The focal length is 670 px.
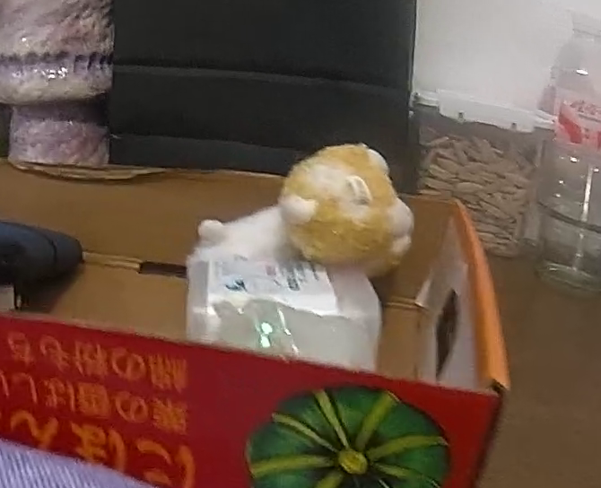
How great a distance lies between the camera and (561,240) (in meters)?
0.511

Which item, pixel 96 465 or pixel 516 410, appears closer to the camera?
pixel 96 465

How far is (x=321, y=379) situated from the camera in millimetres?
178

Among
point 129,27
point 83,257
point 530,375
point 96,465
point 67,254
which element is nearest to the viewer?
point 96,465

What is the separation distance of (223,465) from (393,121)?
39.3 cm

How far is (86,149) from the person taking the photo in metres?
0.624

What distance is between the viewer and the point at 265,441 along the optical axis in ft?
0.617

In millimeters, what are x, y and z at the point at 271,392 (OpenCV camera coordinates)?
(-8, 41, 182)

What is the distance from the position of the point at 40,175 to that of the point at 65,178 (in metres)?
0.018

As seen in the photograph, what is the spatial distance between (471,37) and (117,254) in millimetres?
399

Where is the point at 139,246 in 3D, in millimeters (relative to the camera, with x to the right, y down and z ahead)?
(-104, 0, 429)

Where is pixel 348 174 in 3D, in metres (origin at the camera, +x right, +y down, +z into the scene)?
(0.022, -0.032, 0.304)

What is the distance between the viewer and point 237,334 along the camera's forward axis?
22.7 cm

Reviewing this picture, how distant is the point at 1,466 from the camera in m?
0.166

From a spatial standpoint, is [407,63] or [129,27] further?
[129,27]

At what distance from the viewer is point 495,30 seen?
60.6 centimetres

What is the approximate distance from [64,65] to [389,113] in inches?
11.42

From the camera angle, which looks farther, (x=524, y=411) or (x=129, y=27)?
(x=129, y=27)

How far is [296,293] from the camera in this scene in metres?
0.294

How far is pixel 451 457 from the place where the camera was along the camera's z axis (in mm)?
180

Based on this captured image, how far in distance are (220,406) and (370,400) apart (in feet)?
0.143

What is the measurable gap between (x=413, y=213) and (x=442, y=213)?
17 millimetres

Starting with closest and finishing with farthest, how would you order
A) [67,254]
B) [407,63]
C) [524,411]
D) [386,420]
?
[386,420] → [524,411] → [67,254] → [407,63]
